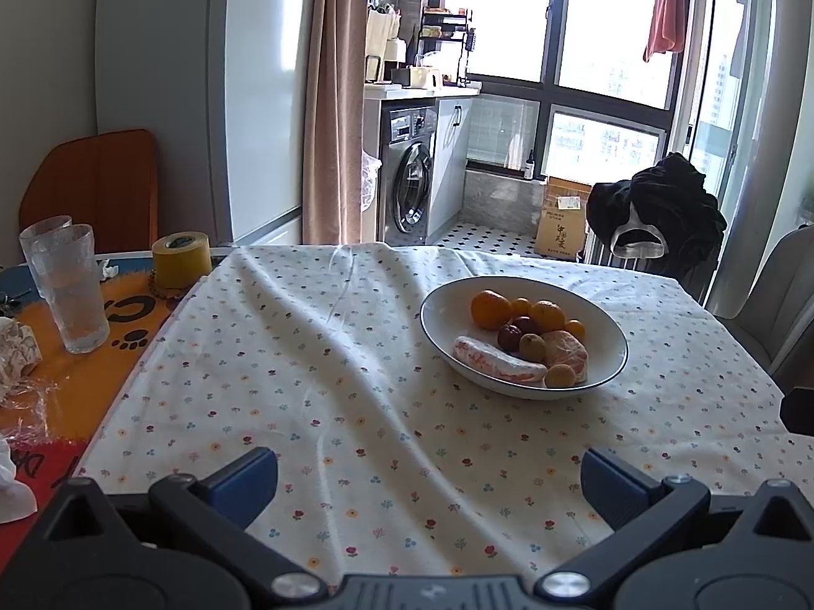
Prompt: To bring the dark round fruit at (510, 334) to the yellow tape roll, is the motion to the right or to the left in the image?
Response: Left.

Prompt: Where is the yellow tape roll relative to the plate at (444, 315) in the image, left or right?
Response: Left.

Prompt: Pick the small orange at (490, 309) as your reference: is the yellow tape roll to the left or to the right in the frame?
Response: Left.

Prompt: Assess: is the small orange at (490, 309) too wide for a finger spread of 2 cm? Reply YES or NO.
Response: YES.

